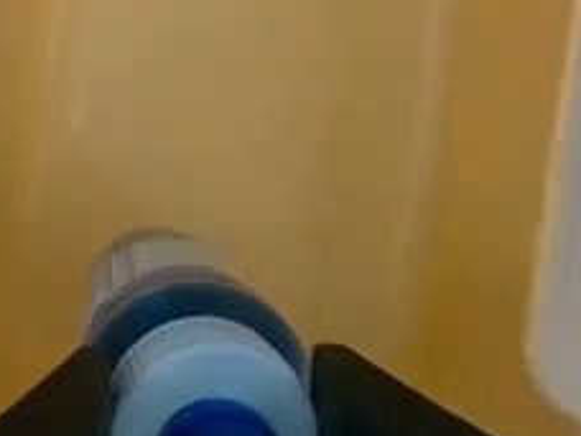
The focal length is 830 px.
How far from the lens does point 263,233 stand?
23.5 cm

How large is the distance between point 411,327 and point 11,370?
112 millimetres

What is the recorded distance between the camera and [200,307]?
114 millimetres

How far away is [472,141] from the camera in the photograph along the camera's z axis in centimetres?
23.6

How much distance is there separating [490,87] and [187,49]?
0.269 ft

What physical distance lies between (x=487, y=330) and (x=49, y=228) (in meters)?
0.117

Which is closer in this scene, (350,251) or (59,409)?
(59,409)

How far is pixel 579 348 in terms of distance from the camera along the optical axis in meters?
0.263

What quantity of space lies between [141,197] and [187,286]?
11.1cm

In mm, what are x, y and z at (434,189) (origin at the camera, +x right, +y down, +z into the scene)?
(39, -8, 245)

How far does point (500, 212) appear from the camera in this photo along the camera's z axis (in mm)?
222

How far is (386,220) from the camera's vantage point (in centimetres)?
24.4

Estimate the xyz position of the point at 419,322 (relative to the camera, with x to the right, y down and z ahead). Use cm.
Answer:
(3.5, 2.9, 24.1)

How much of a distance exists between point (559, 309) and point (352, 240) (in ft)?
0.222

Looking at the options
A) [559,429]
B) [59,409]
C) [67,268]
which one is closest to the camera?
[59,409]

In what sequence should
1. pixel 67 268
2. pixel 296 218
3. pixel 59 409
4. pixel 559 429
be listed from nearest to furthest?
pixel 59 409
pixel 559 429
pixel 67 268
pixel 296 218

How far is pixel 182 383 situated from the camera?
95mm

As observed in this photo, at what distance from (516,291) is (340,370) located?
125 millimetres

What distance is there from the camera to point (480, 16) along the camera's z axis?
9.48 inches

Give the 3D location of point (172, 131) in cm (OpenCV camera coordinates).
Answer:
(-3.4, -2.4, 22.9)

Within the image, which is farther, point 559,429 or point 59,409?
point 559,429

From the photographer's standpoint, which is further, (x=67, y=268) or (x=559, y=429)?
(x=67, y=268)

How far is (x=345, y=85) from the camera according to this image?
0.243m
